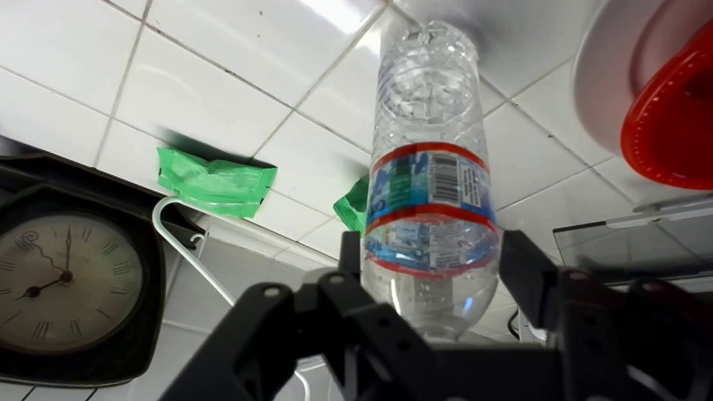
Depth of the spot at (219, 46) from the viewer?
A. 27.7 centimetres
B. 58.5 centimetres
A
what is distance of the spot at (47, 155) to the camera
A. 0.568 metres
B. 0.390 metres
B
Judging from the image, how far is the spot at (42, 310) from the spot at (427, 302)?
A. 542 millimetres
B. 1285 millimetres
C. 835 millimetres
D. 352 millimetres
D
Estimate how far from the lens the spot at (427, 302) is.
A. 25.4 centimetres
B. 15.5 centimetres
B
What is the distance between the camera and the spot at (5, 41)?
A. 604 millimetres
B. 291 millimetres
B
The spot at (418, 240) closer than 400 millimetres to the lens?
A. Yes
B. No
A
